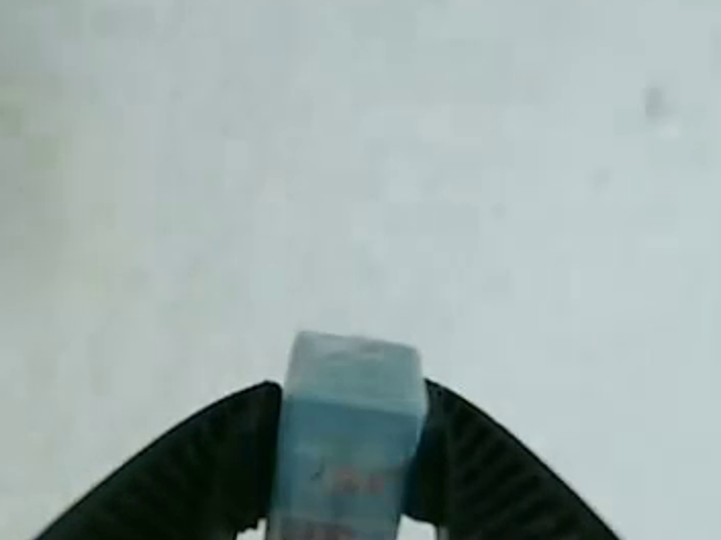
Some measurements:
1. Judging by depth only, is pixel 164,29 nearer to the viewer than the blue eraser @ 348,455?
No.
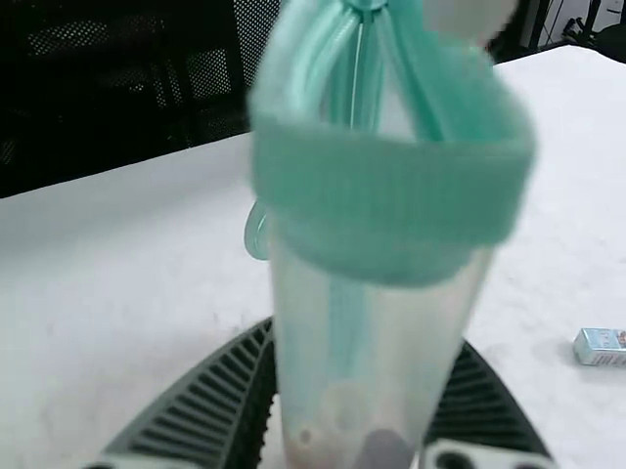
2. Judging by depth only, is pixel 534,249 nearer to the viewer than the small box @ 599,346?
No.
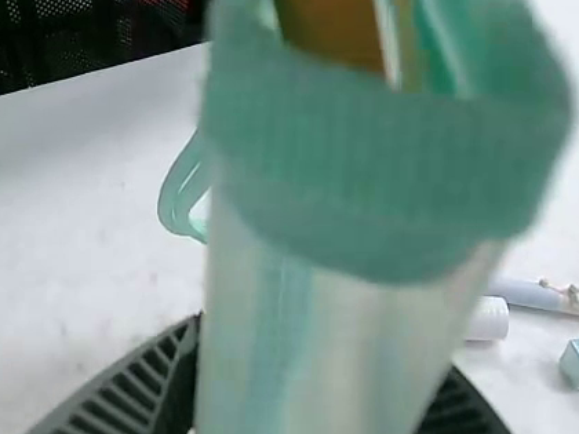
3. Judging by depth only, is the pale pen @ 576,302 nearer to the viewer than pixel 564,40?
Yes.
